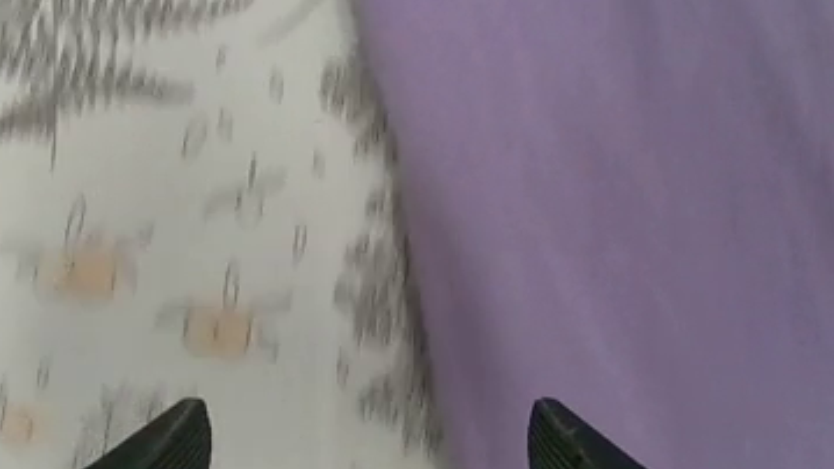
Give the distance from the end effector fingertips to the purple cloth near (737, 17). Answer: Approx. 142 millimeters.
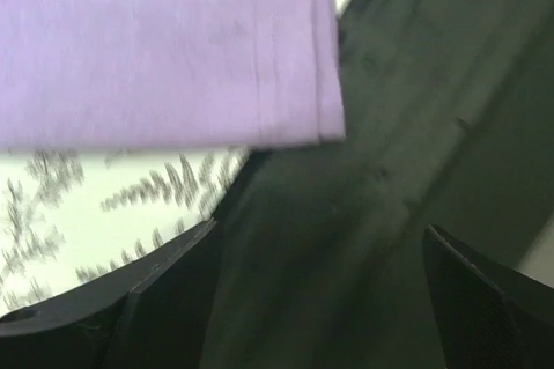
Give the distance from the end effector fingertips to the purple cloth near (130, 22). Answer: Approx. 97 millimeters.
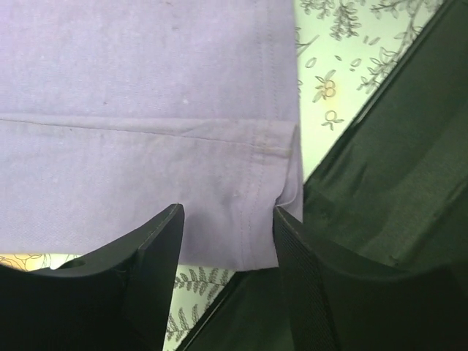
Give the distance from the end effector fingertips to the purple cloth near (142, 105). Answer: Approx. 80 millimeters.
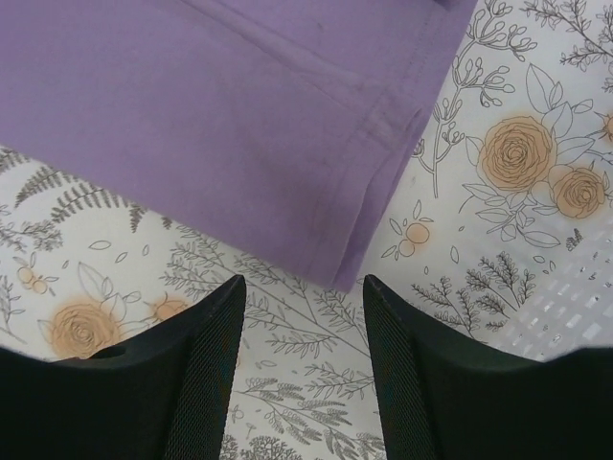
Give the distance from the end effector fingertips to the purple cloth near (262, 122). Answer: Approx. 93 millimeters.
